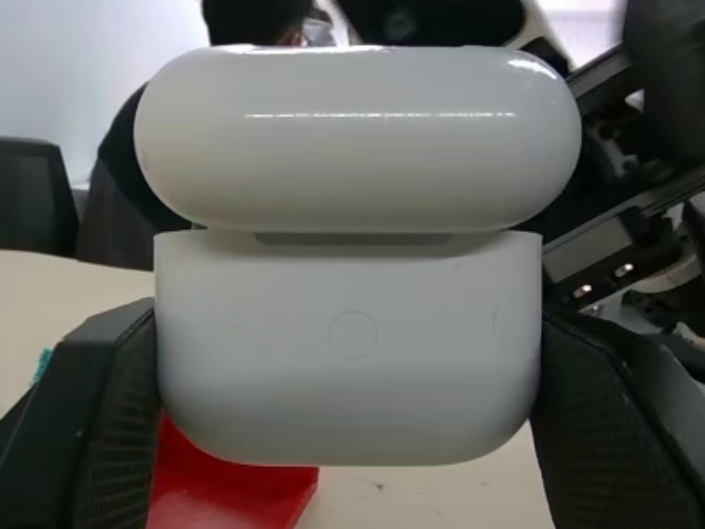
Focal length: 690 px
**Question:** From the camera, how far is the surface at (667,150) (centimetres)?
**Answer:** 15.4

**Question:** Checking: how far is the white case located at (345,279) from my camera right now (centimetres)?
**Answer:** 8.6

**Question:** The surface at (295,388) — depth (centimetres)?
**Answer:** 8.5

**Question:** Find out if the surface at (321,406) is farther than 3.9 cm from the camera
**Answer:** Yes.

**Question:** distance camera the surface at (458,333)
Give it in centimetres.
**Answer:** 8.6

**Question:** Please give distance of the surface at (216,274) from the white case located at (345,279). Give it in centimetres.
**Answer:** 1.6

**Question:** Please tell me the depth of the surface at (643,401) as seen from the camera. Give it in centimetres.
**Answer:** 7.0

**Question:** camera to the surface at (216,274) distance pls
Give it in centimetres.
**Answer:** 8.6

